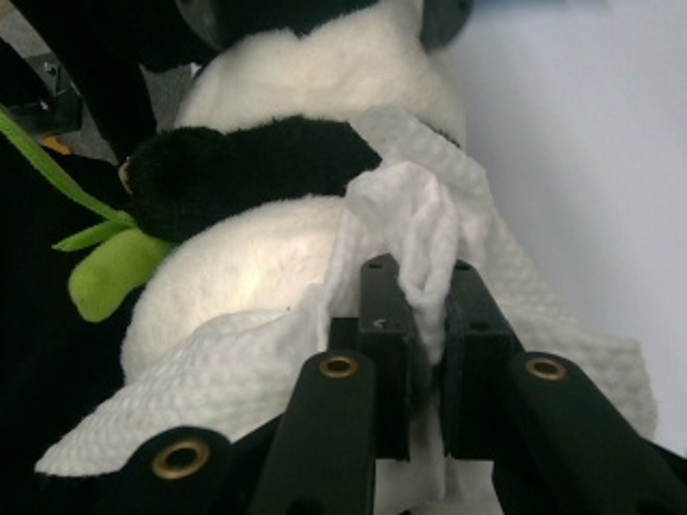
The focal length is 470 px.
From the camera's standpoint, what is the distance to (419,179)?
122 millimetres

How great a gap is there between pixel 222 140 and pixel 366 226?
69mm

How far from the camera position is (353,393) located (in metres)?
0.064

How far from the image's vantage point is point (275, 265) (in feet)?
0.389

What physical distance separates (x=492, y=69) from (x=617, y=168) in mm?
102

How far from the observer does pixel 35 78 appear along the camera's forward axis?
1254 millimetres

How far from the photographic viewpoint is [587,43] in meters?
0.299

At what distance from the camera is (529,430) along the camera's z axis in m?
0.059

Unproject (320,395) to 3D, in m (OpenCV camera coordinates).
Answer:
(-0.003, 0.019, 0.064)

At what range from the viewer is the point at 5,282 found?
0.276 meters

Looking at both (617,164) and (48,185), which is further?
(48,185)

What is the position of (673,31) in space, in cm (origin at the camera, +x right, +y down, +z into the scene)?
(21.8, -15.0, 29.6)

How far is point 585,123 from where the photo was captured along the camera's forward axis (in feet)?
0.899

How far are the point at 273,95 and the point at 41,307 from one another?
0.203 meters

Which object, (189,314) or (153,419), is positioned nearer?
(153,419)

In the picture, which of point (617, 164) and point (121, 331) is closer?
point (617, 164)

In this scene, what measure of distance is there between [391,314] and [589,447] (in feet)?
0.122

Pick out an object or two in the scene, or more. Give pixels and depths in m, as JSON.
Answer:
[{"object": "white wipe", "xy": [428, 230], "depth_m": 0.108}]
